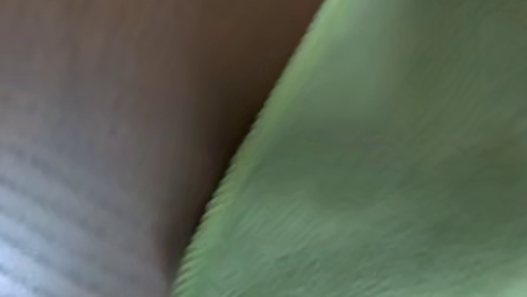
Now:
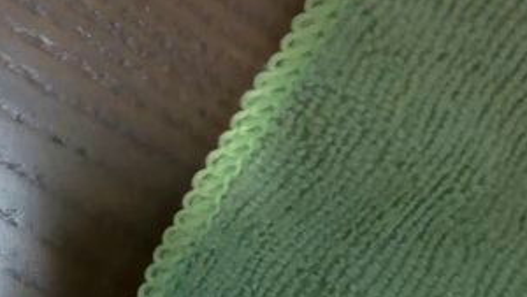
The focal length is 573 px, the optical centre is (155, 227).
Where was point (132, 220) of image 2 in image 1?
[174, 231]
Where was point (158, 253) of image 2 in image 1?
[191, 250]
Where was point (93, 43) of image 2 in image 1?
[147, 128]
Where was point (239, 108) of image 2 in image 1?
[235, 160]
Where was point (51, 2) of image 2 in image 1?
[122, 107]
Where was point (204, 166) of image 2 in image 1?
[215, 196]
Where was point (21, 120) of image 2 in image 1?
[106, 175]
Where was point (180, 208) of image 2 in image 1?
[203, 222]
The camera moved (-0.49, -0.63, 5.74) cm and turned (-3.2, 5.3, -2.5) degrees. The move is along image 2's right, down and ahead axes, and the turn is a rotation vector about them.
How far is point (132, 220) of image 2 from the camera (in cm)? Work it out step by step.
In image 1: (174, 231)
Lens distortion: small
Corrected for the turn = (174, 231) rotated by (3.2, -5.3, 2.5) degrees = (121, 199)
Disparity in y = 199 − 220 = -21 px
Pixels from centre = 199 − 227 = -28 px
Depth = (focal length × move down − pixels from centre × move ahead) / disparity = (573 × (-0.63) − (-28) × 5.74) / (-21) = (-360.99 − (-160.72)) / (-21) = -200.27 / (-21) = 9.5 cm
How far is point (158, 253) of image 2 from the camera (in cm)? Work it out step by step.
In image 1: (191, 250)
Lens distortion: small
Corrected for the turn = (191, 250) rotated by (3.2, -5.3, 2.5) degrees = (138, 218)
Disparity in y = 218 − 253 = -35 px
Pixels from centre = 218 − 227 = -9 px
Depth = (focal length × move down − pixels from centre × move ahead) / disparity = (573 × (-0.63) − (-9) × 5.74) / (-35) = (-360.99 − (-51.66)) / (-35) = -309.33 / (-35) = 8.8 cm
